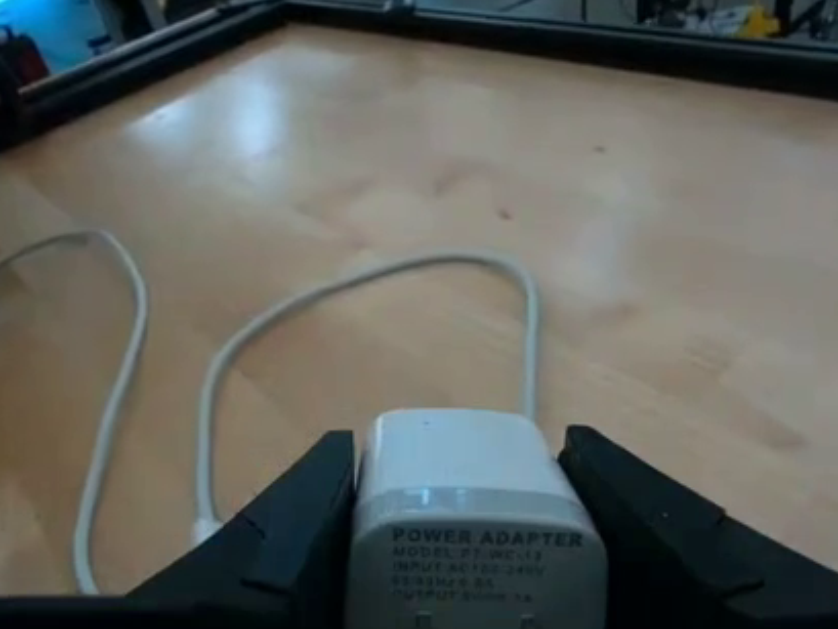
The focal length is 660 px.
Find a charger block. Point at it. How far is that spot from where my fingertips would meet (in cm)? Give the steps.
Where the fingertips would meet: at (455, 452), depth ≈ 10.9 cm
Charger block: at (474, 521), depth ≈ 7.3 cm
Ahead = object depth - fingertip depth = 7.3 - 10.9 = -3.6 cm
Right of the fingertips ≈ -0.1 cm
Down from the fingertips ≈ 0.1 cm
Distance = sqrt(ahead^2 + right^2 + down^2) = sqrt((-3.6)^2 + (-0.1)^2 + 0.1^2) = 3.6 cm
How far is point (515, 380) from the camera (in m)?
0.226
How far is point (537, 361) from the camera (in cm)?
23.1
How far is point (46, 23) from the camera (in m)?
3.733
